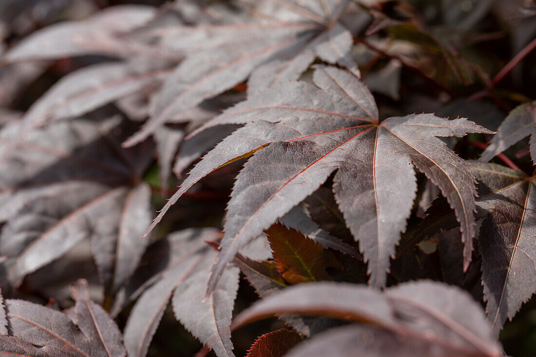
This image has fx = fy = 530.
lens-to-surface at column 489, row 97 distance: 0.185 m.
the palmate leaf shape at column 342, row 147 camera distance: 0.138 m.
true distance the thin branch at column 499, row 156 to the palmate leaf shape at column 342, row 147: 0.052 m.
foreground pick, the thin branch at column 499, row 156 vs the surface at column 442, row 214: The surface at column 442, row 214.
